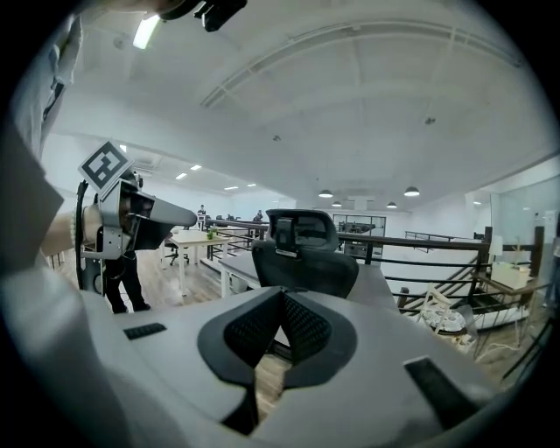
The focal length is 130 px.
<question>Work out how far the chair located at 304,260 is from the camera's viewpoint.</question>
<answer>484 mm.</answer>
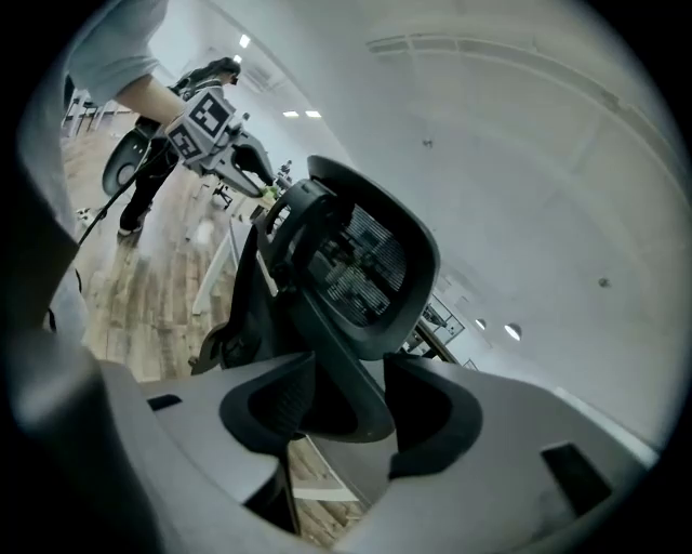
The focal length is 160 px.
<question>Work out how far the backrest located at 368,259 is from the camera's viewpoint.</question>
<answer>185 mm.</answer>
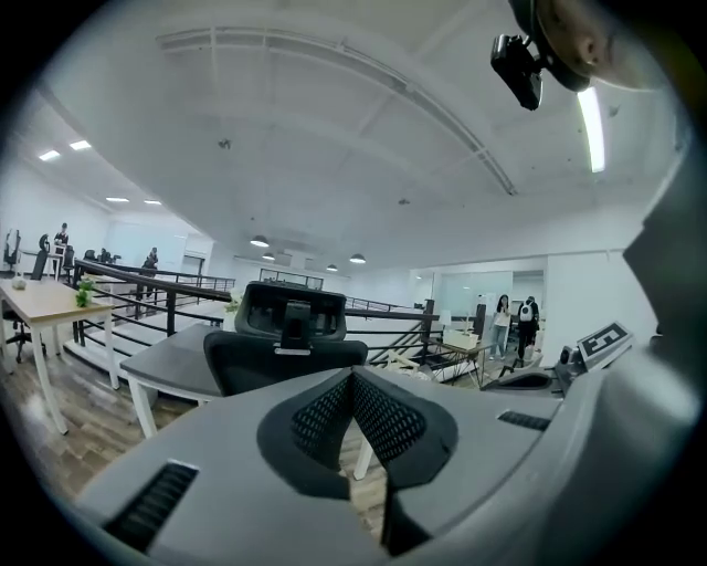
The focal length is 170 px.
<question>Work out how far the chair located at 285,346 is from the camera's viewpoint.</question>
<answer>376 mm.</answer>
